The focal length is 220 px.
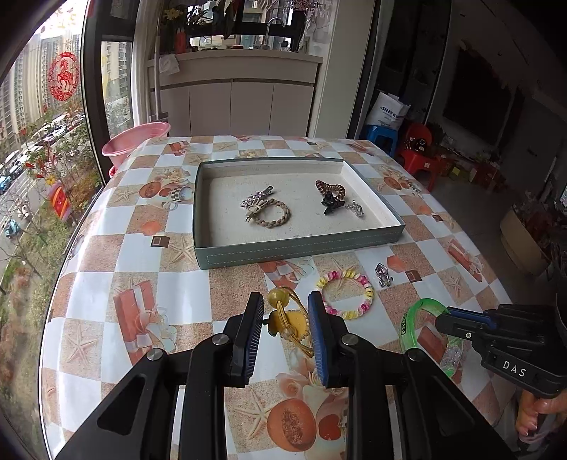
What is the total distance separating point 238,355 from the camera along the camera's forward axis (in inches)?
2.88

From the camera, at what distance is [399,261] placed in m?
0.289

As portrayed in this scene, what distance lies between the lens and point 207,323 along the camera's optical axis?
19.6 centimetres

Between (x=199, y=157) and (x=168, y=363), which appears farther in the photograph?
(x=199, y=157)

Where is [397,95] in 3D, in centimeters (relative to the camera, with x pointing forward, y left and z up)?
(151.1, -104.8, 137.8)

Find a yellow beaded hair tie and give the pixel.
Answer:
(288, 320)

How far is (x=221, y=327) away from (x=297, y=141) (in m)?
0.519

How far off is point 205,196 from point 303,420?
0.332 m

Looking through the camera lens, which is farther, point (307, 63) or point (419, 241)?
point (307, 63)

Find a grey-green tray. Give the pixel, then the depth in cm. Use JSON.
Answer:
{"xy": [297, 249], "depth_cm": 25.9}

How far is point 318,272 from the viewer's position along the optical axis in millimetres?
260

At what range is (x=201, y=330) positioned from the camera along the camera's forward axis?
0.623 feet

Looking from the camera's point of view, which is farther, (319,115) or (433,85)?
(433,85)

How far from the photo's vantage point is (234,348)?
76mm

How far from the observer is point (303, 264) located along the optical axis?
0.267m

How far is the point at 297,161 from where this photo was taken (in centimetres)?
40.3

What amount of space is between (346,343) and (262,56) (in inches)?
61.75

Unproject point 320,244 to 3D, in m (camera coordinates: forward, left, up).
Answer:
(0.263, -0.041, -0.003)

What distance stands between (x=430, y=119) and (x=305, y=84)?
1735mm
